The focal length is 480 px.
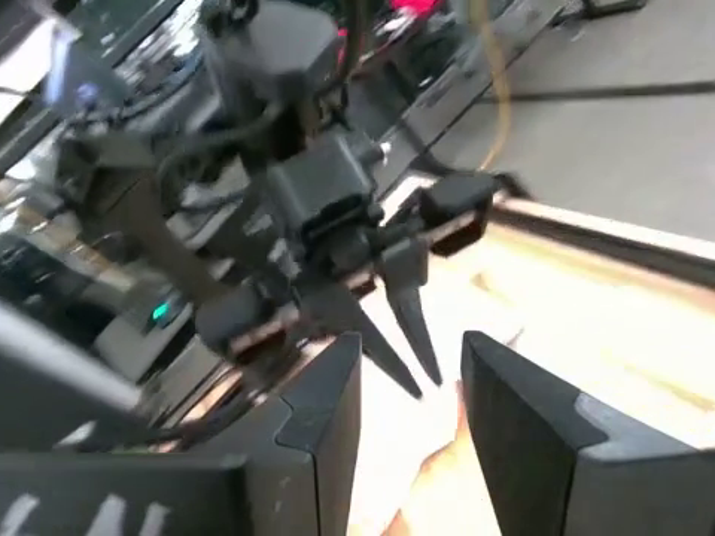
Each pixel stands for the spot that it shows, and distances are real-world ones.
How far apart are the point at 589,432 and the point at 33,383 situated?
371.5cm

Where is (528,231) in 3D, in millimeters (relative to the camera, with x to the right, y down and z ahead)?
(217, -46, 609)

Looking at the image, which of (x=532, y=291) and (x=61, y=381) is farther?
(x=61, y=381)

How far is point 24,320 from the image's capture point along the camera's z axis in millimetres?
3344

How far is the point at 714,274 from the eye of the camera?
0.40m

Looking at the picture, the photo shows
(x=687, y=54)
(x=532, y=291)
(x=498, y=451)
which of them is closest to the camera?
(x=498, y=451)

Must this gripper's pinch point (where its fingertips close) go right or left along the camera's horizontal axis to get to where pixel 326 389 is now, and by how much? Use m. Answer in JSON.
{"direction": "left", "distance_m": 0.019}

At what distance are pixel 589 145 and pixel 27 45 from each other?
133.83 inches

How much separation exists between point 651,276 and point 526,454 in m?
0.45

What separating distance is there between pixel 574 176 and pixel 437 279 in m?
1.71

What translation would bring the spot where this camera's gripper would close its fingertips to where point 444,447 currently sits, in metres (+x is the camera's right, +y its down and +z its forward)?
(0.072, 0.158, 0.364)

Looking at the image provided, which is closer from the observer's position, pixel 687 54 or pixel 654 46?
pixel 687 54

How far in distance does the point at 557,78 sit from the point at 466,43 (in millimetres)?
1457

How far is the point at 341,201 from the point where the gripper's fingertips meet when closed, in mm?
189

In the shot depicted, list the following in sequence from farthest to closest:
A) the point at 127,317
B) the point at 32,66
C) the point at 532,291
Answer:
the point at 32,66
the point at 127,317
the point at 532,291

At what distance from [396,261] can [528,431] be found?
8.89 inches

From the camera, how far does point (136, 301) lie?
147.2 cm

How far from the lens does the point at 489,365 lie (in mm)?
85

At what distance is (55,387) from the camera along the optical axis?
316.3cm

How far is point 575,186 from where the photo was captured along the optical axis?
6.698 feet

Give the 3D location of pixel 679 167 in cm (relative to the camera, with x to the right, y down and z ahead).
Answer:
(117.5, -36.6, 171.8)

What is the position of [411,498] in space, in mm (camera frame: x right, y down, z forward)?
(52, 219, 459)

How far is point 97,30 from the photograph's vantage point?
3352mm

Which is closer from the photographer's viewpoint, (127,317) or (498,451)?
(498,451)

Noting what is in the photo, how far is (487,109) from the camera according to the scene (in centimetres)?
320.1

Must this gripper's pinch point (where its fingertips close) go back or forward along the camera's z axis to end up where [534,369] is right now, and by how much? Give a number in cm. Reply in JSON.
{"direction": "back", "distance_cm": 2.6}

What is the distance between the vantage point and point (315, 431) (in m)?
0.06
